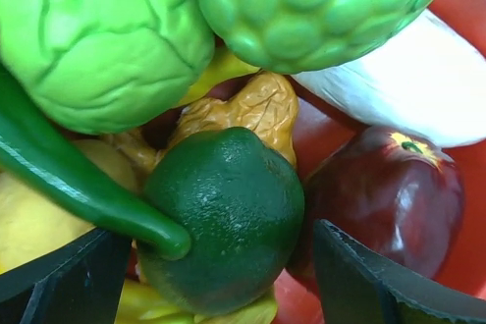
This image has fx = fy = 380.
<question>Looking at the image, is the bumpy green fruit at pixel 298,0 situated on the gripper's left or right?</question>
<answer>Going by the photo, right.</answer>
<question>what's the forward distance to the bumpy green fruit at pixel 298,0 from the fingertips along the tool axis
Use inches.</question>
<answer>0.3in in the pointing direction.</answer>
